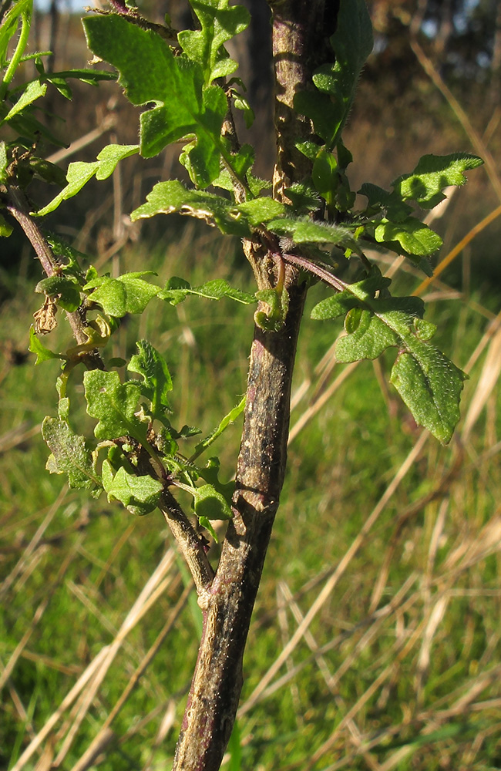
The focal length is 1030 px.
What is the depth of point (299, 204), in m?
0.223
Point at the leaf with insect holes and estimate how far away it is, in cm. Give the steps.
Pixel: (411, 344)
Edges: (345, 285), (458, 419)
Size in the image = √((458 − 345)² + (419 − 285)²) = 175 px
Physical size ≈ 3.7 cm
Depth = focal length × physical size / size in the image = 1030 × 3.7 / 175 = 21.8 cm
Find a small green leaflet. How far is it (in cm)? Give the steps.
Pixel: (165, 92)
Edges: (103, 16), (219, 167)
Size in the image = √((219 − 103)² + (167 − 16)²) = 190 px
Physical size ≈ 3.8 cm
Depth = focal length × physical size / size in the image = 1030 × 3.8 / 190 = 20.6 cm
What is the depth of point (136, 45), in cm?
20.0
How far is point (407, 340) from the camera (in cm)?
21.6
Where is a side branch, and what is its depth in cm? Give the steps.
Pixel: (188, 544)
Edges: (165, 492), (204, 601)
Size in the image = √((204 − 165)² + (601 − 492)²) = 116 px
Physical size ≈ 2.7 cm
Depth = focal length × physical size / size in the image = 1030 × 2.7 / 116 = 24.0 cm
